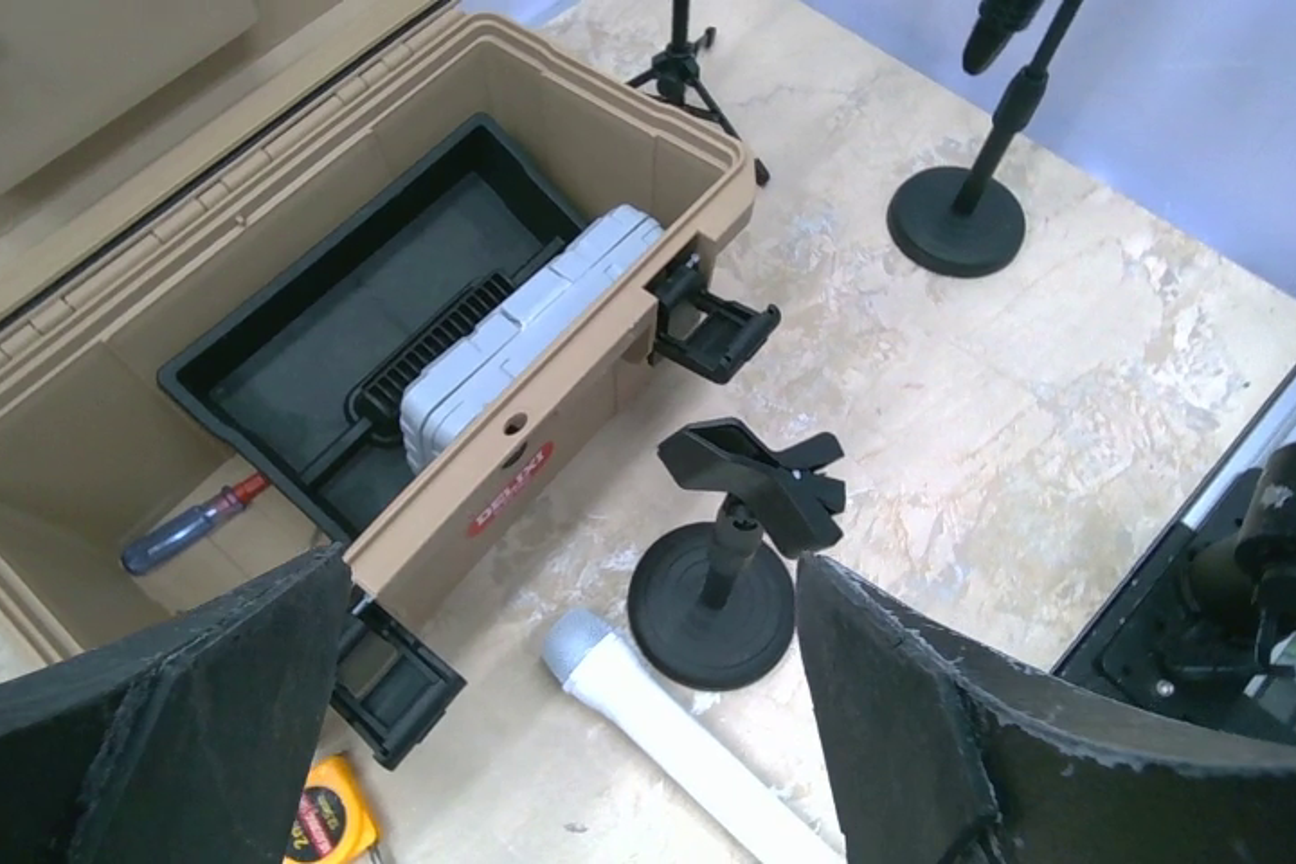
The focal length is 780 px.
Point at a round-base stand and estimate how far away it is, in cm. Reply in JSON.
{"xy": [965, 247], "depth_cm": 61.6}
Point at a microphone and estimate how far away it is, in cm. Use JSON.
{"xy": [594, 665], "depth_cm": 45.3}
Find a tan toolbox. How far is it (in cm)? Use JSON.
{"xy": [33, 292], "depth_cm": 40.7}
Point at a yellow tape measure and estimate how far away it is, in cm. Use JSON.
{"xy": [335, 819], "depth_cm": 44.0}
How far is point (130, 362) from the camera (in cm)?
44.2
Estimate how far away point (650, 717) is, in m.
0.448
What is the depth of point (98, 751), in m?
0.072
